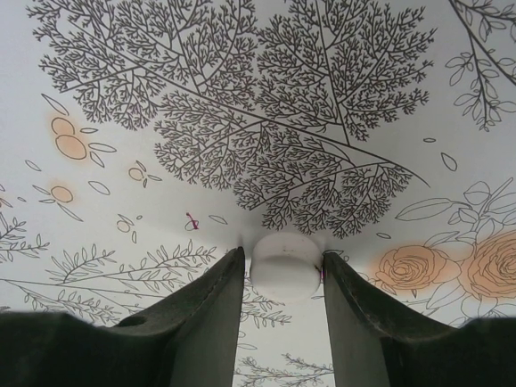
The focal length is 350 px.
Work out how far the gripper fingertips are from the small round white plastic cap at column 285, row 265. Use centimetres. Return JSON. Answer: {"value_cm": 1.0}
